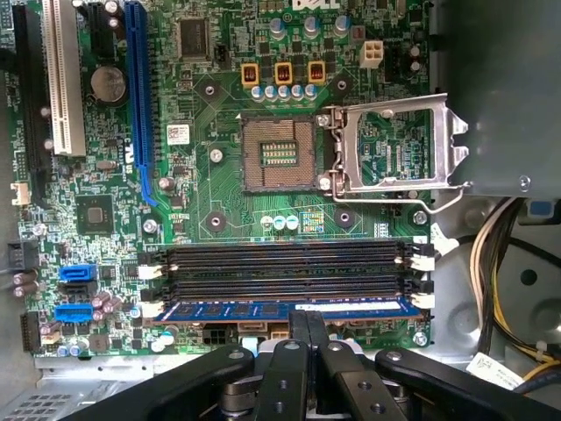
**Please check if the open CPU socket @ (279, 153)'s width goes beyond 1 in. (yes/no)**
Yes

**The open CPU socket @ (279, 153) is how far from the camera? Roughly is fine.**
20 cm

